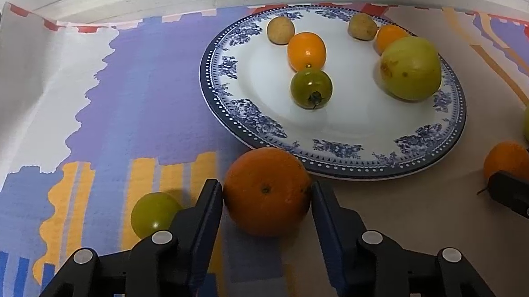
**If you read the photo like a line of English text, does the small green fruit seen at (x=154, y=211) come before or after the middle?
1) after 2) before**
2

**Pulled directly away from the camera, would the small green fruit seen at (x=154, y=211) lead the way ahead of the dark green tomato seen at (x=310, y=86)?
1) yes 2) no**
2

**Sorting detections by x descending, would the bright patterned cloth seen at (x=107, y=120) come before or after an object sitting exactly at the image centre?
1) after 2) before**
1

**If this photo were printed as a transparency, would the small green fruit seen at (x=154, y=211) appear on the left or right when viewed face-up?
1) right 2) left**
2

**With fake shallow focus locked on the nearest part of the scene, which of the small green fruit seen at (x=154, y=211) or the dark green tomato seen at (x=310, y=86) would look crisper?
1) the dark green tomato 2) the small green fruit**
2

